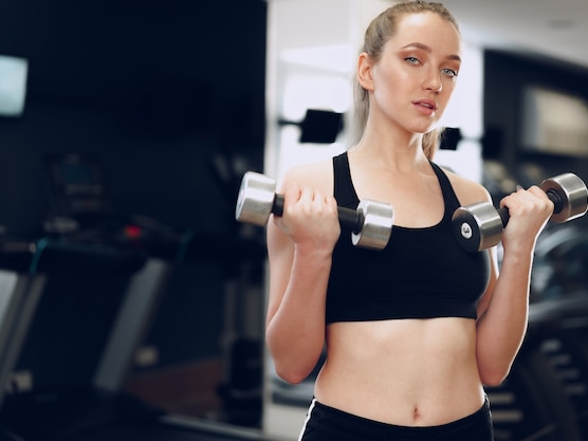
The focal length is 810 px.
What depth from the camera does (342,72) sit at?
123 inches

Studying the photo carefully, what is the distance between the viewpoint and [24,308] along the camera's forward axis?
3.53 m

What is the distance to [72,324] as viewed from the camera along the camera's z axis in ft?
14.4

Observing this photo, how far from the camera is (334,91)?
10.4 ft

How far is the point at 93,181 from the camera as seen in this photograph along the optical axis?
403 cm

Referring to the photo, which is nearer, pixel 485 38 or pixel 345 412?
pixel 345 412

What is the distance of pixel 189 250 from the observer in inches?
156

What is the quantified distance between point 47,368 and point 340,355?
11.2ft

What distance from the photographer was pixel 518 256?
4.13 ft

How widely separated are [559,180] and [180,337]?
12.9 feet

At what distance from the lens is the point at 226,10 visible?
5284 mm

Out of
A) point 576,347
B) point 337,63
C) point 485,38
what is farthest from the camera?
point 485,38

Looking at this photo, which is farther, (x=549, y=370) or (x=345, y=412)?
(x=549, y=370)

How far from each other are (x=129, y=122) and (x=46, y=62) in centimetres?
61

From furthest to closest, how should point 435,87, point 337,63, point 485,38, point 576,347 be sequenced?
point 485,38
point 576,347
point 337,63
point 435,87

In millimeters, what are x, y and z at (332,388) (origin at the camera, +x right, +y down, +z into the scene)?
(60, 259, 1246)

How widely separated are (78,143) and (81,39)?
564 millimetres

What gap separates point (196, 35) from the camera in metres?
5.07

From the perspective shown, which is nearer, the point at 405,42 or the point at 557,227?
the point at 405,42

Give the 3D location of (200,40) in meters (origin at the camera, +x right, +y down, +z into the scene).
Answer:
(-0.59, -1.13, 5.10)

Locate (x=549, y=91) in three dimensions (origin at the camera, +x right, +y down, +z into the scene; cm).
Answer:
(188, -95, 593)

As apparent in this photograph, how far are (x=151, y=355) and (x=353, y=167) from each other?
371 centimetres

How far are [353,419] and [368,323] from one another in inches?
5.8
